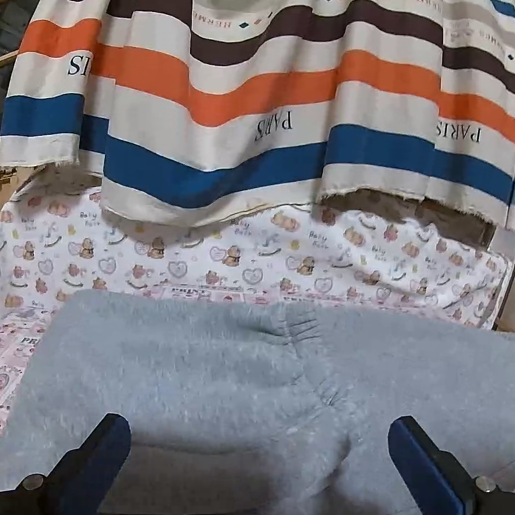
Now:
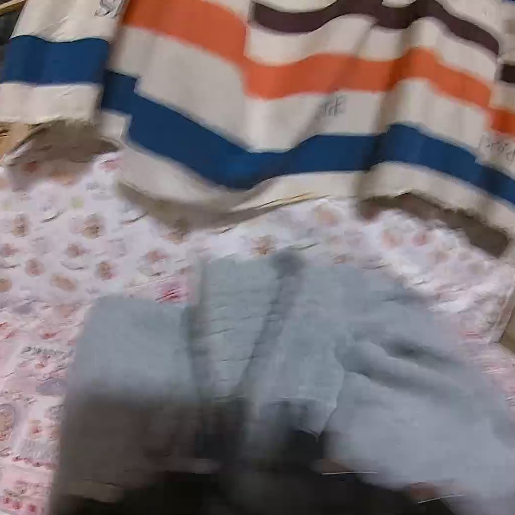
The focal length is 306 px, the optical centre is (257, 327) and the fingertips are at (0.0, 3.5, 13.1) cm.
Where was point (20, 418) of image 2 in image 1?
[10, 382]
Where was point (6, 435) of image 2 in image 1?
out of view
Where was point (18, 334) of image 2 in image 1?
[20, 330]
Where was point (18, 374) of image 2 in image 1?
[15, 355]
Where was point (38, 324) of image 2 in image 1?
[37, 323]
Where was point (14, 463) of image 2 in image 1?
out of view
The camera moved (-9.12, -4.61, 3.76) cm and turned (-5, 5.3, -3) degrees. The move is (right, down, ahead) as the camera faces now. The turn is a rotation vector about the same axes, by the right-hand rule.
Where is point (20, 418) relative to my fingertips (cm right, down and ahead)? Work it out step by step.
Same point in image 1: (10, 382)
Lens distortion: too large to triangulate
Depth by eye ≈ 17.1 cm
Right of the camera ≈ -17.7 cm
Down from the camera ≈ 6.8 cm
Offset = (right, down, depth) - fingertips = (-17.7, 6.8, 17.1) - (0.0, 3.5, 13.1) = (-17.7, 3.3, 4.0) cm
Would closing now pinch that exact spot? no
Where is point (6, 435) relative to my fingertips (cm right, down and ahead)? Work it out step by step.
Same point in image 1: out of view, so can't triangulate
Depth by eye ≈ 15.4 cm
Right of the camera ≈ -18.0 cm
Down from the camera ≈ 7.7 cm
Offset = (right, down, depth) - fingertips = (-18.0, 7.7, 15.4) - (0.0, 3.5, 13.1) = (-18.0, 4.2, 2.3) cm
Would closing now pinch that exact spot? no
